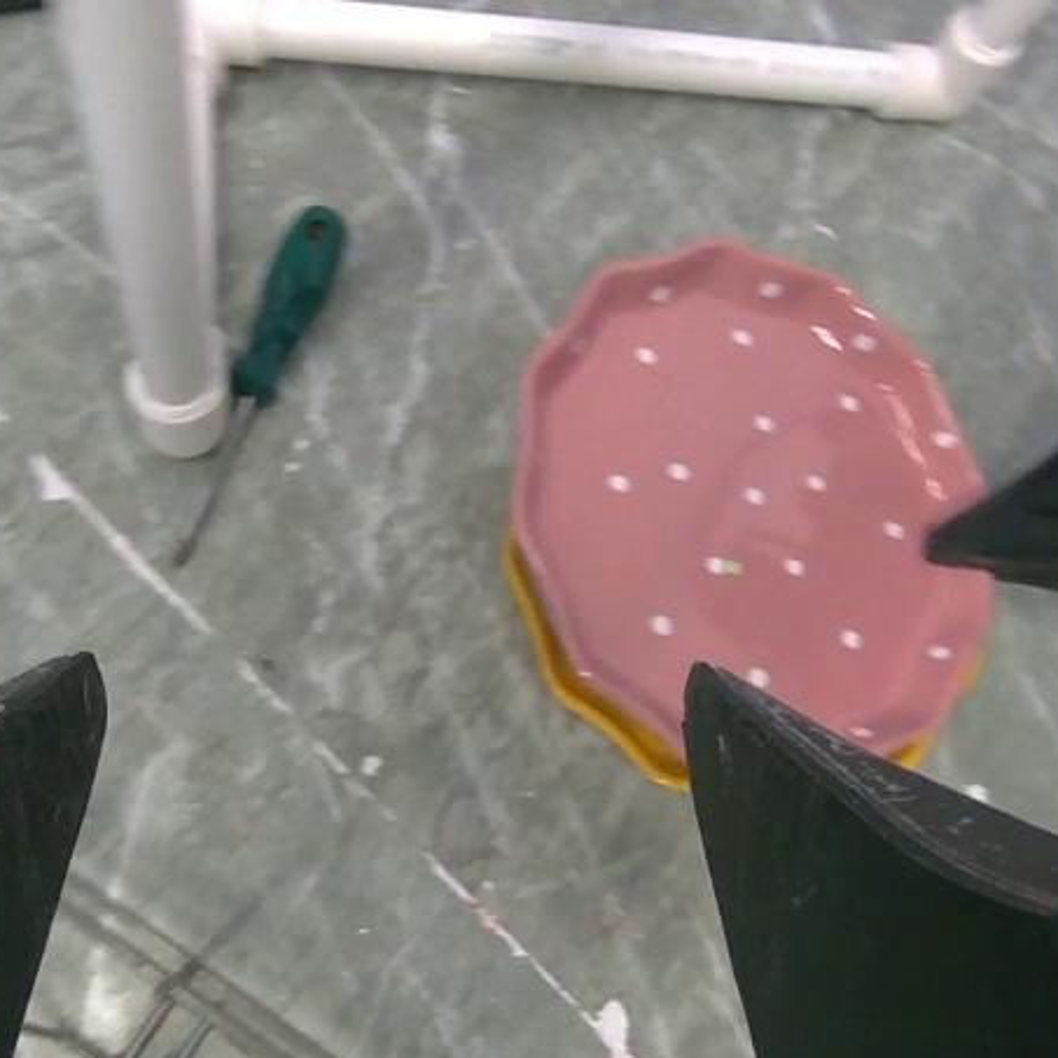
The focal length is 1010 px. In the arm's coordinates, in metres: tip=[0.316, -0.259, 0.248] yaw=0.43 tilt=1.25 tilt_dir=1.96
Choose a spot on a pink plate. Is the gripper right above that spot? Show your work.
Pink plate: at (746, 461)
Where the gripper would land: (331, 839)
Gap right in the image ≈ 0.141 m
Gap up in the image ≈ 0.130 m
Image right, in the arm's axes = (cos(yaw), sin(yaw)) = (cos(0.43), sin(0.43)) = (0.909, 0.417)
Image up, in the arm's axes = (-sin(yaw), cos(yaw)) = (-0.417, 0.909)
Move = gap right × image right + gap up × image up = 0.141 × (0.909, 0.417) + 0.130 × (-0.417, 0.909) = (0.074, 0.177) m
Goal = tip + move = (0.316, -0.259) + (0.074, 0.177) = (0.390, -0.082) m
Length of the move = √(0.074² + 0.177²) = 0.192 m
Lined up (within 0.02 m)? 0.192 ≥ 0.02, so no
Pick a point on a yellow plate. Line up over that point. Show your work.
Yellow plate: at (657, 760)
Where the gripper would land: (331, 839)
Gap right in the image ≈ 0.117 m
Gap up in the image ≈ 0.029 m
Image right, in the arm's axes = (cos(yaw), sin(yaw)) = (cos(0.43), sin(0.43)) = (0.909, 0.417)
Image up, in the arm's axes = (-sin(yaw), cos(yaw)) = (-0.417, 0.909)
Move = gap right × image right + gap up × image up = 0.117 × (0.909, 0.417) + 0.029 × (-0.417, 0.909) = (0.094, 0.075) m
Goal = tip + move = (0.316, -0.259) + (0.094, 0.075) = (0.410, -0.184) m
Length of the move = √(0.094² + 0.075²) = 0.120 m
Lined up before the move (within 0.02 m)? 0.120 ≥ 0.02, so no
